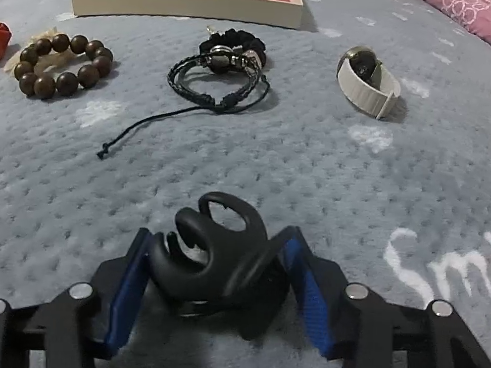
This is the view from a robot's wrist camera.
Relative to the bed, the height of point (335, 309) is 42 mm.
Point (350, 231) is 0 mm above the bed.
